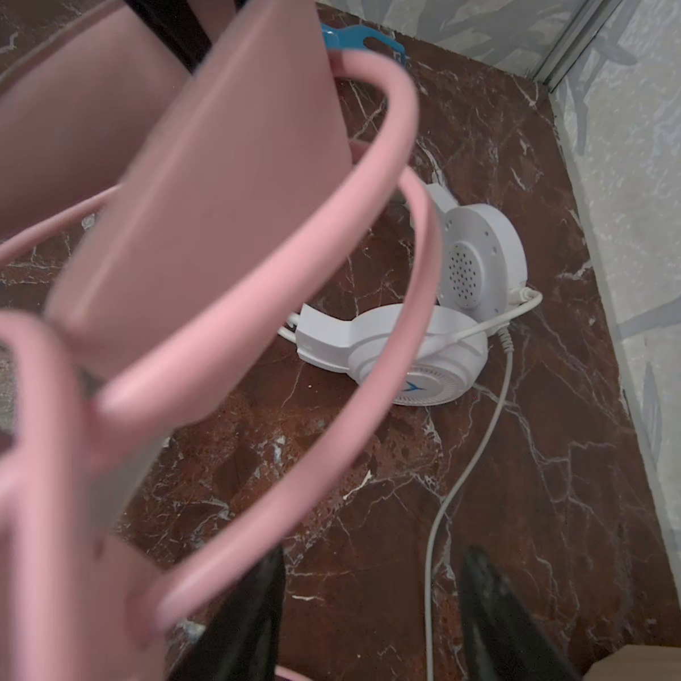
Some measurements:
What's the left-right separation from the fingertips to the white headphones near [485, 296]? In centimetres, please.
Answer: right: 9.3 centimetres
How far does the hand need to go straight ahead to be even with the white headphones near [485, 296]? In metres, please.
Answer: 0.213 metres
